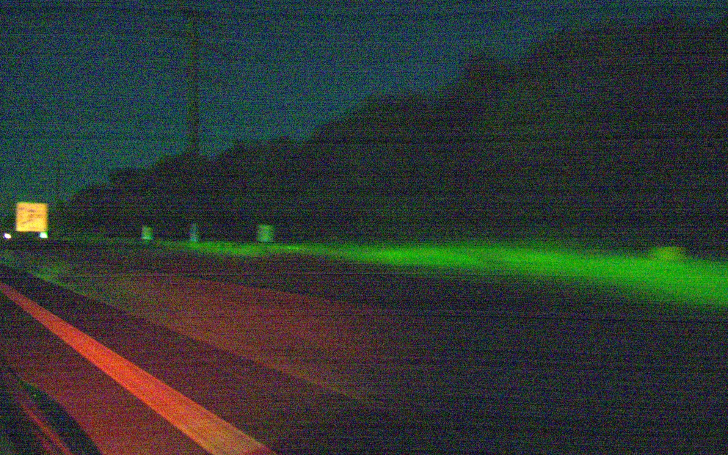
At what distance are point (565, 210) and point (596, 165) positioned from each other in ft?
13.0

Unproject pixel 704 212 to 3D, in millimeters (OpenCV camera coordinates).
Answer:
(16701, -643, 18255)

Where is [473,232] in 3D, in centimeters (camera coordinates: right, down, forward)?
(830, 44, 2718)

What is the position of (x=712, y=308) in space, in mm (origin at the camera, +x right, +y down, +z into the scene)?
(2101, 473, 2246)

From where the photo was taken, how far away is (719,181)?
17.4 metres

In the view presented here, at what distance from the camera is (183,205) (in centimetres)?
5113

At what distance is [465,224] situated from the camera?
28.5 meters

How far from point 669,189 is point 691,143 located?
5.39 meters

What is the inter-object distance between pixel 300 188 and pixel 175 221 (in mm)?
26270

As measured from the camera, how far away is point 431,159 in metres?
30.1

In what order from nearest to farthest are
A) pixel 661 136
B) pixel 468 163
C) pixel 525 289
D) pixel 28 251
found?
pixel 525 289 < pixel 28 251 < pixel 661 136 < pixel 468 163

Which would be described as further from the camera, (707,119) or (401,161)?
(401,161)

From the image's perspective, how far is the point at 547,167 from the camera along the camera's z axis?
24712 millimetres

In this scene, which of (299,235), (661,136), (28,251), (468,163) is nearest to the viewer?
(28,251)

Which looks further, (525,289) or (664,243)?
(664,243)

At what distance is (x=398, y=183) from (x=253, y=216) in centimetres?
1773

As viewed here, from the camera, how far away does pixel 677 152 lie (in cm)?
2158

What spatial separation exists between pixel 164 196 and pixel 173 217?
3.13 metres

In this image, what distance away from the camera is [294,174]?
3779cm

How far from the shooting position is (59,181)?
22231 mm

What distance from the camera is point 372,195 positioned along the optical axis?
1228 inches

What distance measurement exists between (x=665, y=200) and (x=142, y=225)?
68414 mm
